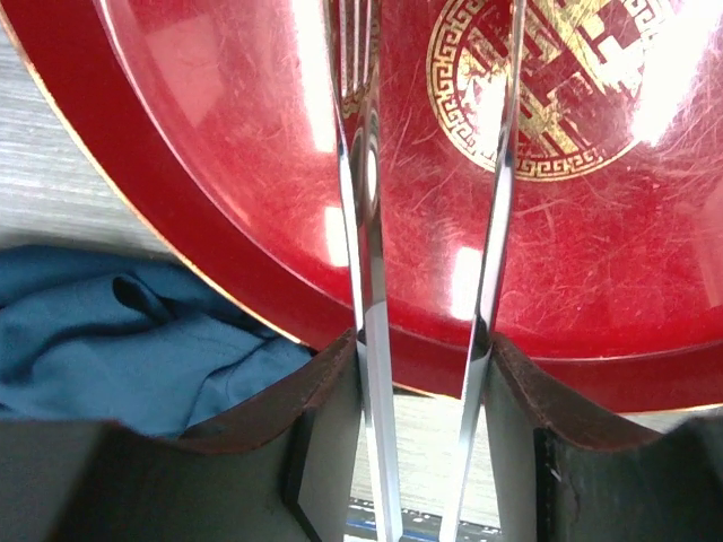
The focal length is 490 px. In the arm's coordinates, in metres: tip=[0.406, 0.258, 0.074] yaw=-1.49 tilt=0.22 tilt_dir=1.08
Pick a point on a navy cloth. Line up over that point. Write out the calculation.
Navy cloth: at (103, 338)
Going straight down, the gripper lands at: (449, 224)
Gap right in the image ≈ -0.168 m
Gap up in the image ≈ -0.072 m
Image right, in the arm's axes = (cos(yaw), sin(yaw)) = (cos(-1.49), sin(-1.49)) = (0.081, -0.997)
Image up, in the arm's axes = (-sin(yaw), cos(yaw)) = (0.997, 0.081)
Move = gap right * image right + gap up * image up = -0.168 * (0.081, -0.997) + (-0.072) * (0.997, 0.081) = (-0.085, 0.162) m
Target = tip + move = (0.406, 0.258) + (-0.085, 0.162) = (0.321, 0.420) m
Length of the move = sqrt((-0.085)^2 + 0.162^2) = 0.183 m
Already lined up (within 0.02 m)? 0.183 >= 0.02, so no
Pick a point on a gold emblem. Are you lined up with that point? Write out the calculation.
Gold emblem: at (588, 36)
Going straight down, the gripper lands at: (449, 224)
Gap right in the image ≈ 0.036 m
Gap up in the image ≈ 0.073 m
Image right, in the arm's axes = (cos(yaw), sin(yaw)) = (cos(-1.49), sin(-1.49)) = (0.081, -0.997)
Image up, in the arm's axes = (-sin(yaw), cos(yaw)) = (0.997, 0.081)
Move = gap right * image right + gap up * image up = 0.036 * (0.081, -0.997) + 0.073 * (0.997, 0.081) = (0.076, -0.030) m
Target = tip + move = (0.406, 0.258) + (0.076, -0.030) = (0.482, 0.228) m
Length of the move = sqrt(0.076^2 + (-0.030)^2) = 0.082 m
Lined up (within 0.02 m)? 0.082 >= 0.02, so no
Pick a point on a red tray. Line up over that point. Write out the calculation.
Red tray: at (711, 277)
Going straight down, the gripper lands at: (449, 224)
Gap right in the image ≈ 0.100 m
Gap up in the image ≈ -0.011 m
Image right, in the arm's axes = (cos(yaw), sin(yaw)) = (cos(-1.49), sin(-1.49)) = (0.081, -0.997)
Image up, in the arm's axes = (-sin(yaw), cos(yaw)) = (0.997, 0.081)
Move = gap right * image right + gap up * image up = 0.100 * (0.081, -0.997) + (-0.011) * (0.997, 0.081) = (-0.003, -0.101) m
Target = tip + move = (0.406, 0.258) + (-0.003, -0.101) = (0.403, 0.157) m
Length of the move = sqrt((-0.003)^2 + (-0.101)^2) = 0.101 m
Already lined up (within 0.02 m)? 0.101 >= 0.02, so no
